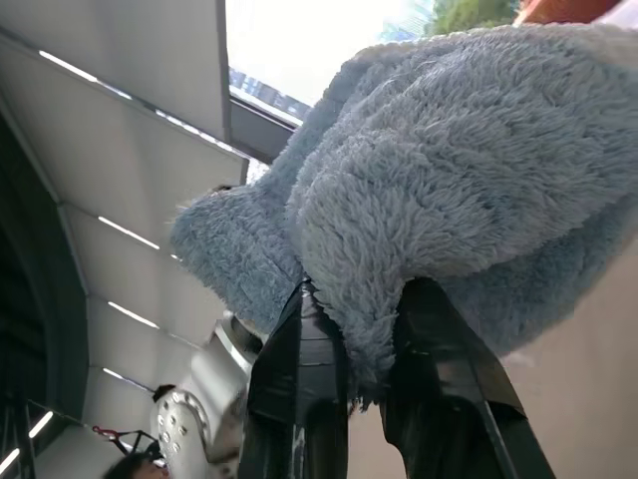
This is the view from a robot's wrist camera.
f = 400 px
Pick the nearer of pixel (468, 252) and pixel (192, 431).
pixel (468, 252)
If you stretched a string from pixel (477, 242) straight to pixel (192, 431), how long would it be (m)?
approximately 0.240 meters
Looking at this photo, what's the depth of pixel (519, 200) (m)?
approximately 0.071 meters
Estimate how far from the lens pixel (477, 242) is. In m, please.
approximately 0.070 meters
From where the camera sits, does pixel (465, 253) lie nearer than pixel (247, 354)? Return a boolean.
true
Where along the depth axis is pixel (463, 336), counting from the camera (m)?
approximately 0.060 meters
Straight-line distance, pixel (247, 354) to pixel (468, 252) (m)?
approximately 0.185 meters
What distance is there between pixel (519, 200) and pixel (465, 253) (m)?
approximately 0.014 meters
